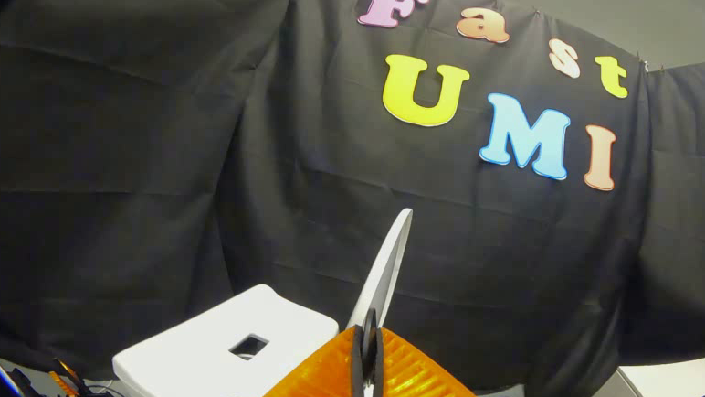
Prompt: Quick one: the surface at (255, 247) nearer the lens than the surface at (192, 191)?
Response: No

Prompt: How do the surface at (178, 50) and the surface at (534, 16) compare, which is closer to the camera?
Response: The surface at (178, 50)

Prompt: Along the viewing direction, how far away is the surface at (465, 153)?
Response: 99.2 cm

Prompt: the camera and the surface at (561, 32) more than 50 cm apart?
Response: Yes

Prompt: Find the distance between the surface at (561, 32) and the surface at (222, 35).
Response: 152.1 cm

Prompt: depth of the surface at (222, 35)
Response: 85.3 cm

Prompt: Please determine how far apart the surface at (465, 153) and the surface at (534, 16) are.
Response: 100.0 cm

